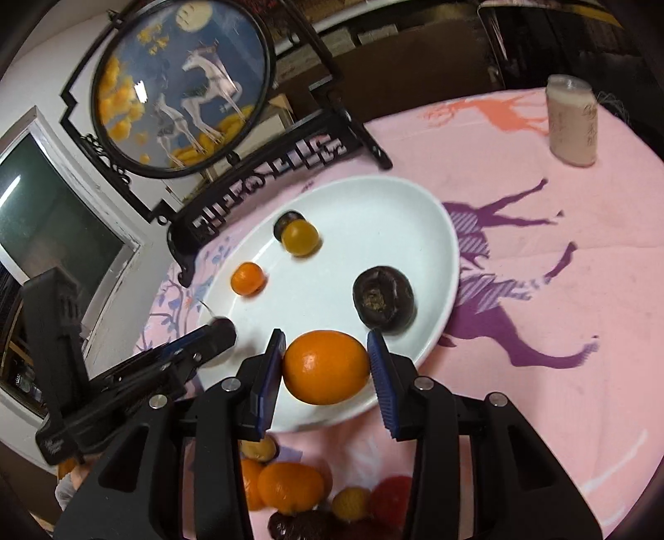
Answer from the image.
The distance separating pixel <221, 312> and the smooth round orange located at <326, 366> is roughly 20 cm.
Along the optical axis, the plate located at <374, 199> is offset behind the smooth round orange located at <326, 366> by 15 cm.
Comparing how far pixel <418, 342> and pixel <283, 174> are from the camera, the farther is pixel <283, 174>.
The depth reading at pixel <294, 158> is 36 cm.
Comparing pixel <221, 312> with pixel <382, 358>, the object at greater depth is pixel <221, 312>.
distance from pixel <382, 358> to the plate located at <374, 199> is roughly 19 cm
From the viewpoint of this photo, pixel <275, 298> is 25 cm away.
